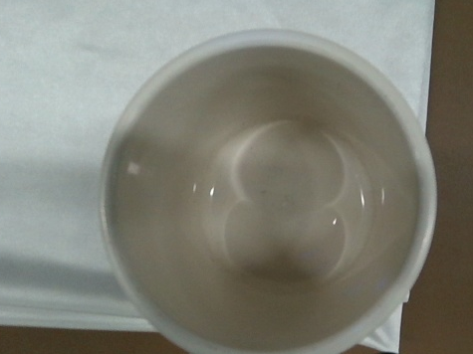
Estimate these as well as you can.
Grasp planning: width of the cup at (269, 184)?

~9.7 centimetres

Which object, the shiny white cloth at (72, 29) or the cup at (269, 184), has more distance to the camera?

The shiny white cloth

